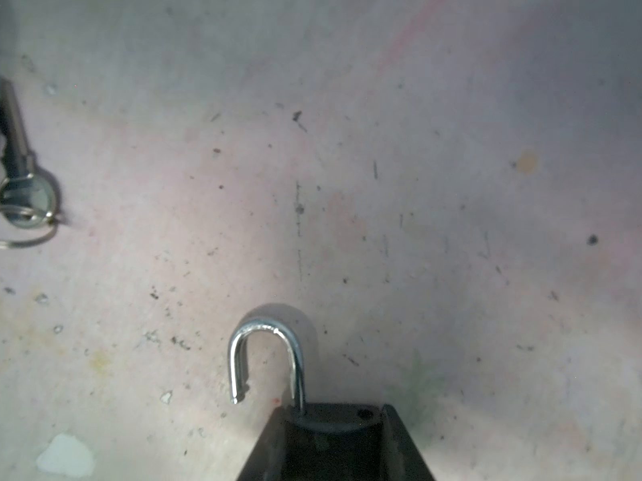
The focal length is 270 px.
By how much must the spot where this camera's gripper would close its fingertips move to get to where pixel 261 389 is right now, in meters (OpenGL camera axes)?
(-0.024, 0.009, -0.004)

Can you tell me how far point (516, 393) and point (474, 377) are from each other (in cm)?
1.6

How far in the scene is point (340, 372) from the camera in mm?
91

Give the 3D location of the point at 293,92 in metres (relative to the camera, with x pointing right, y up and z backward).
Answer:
(-0.008, 0.042, -0.087)

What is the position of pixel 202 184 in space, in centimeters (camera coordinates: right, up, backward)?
(-3.8, 1.7, -9.0)

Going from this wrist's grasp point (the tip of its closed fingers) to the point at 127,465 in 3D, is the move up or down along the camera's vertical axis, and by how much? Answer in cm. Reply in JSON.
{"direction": "down", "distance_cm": 2.0}

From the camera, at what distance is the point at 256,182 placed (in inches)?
3.52

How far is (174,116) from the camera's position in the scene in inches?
3.53

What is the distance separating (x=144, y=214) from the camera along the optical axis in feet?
0.30

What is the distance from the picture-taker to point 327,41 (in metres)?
0.09

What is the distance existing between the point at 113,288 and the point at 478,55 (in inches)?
5.37

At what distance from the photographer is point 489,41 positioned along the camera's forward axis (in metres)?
0.08

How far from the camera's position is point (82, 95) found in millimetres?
91

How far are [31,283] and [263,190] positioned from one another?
3.36 inches

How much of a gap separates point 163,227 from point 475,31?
0.368 ft

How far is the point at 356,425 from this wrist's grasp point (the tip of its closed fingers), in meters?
0.01

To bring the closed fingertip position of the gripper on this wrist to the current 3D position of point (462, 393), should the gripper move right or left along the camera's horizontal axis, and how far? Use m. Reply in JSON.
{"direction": "right", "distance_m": 0.047}

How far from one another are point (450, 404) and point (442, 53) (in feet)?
0.35

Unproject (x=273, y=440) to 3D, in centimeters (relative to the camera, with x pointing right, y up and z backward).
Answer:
(-1.3, -5.3, -7.3)

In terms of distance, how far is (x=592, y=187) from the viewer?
8.4 cm

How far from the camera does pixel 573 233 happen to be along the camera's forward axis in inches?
3.33

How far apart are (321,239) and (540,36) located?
86 mm
